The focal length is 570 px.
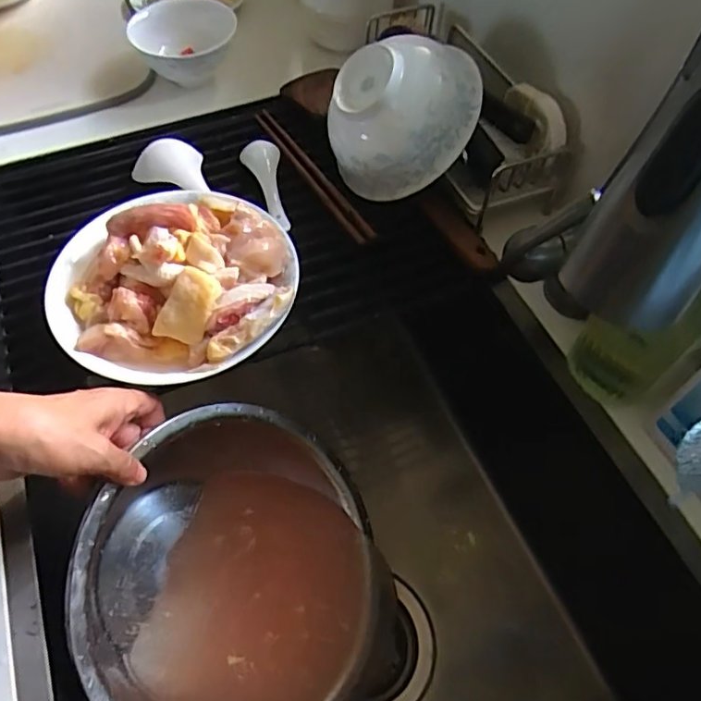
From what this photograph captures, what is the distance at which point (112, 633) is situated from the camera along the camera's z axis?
45.4 cm

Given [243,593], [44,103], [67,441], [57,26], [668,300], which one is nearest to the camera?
[668,300]

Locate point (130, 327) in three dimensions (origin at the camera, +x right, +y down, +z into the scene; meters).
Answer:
(-0.170, -0.017, 0.429)

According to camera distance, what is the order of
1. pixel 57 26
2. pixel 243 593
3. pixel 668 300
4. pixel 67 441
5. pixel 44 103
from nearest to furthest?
1. pixel 668 300
2. pixel 67 441
3. pixel 243 593
4. pixel 44 103
5. pixel 57 26

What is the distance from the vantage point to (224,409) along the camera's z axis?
464 millimetres

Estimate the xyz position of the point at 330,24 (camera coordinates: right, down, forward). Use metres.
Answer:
(-0.025, -0.386, 0.690)

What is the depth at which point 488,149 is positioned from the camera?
1.738 ft

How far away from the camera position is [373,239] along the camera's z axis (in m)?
0.530

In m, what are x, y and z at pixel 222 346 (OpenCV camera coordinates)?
(-0.095, -0.003, 0.411)

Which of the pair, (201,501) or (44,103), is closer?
(201,501)

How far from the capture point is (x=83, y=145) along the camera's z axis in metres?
0.607

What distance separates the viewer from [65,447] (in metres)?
0.325

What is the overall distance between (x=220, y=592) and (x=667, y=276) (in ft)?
1.448

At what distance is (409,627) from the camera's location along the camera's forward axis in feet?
1.845

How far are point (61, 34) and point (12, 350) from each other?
49.7 centimetres

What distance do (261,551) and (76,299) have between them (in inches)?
10.93

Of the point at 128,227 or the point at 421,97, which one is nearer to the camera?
the point at 128,227

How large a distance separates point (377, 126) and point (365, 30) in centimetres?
22.0

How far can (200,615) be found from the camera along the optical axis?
19.04 inches

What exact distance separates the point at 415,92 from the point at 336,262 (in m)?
0.159

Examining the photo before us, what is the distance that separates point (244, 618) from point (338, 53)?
65.3cm

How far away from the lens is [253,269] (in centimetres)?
45.1
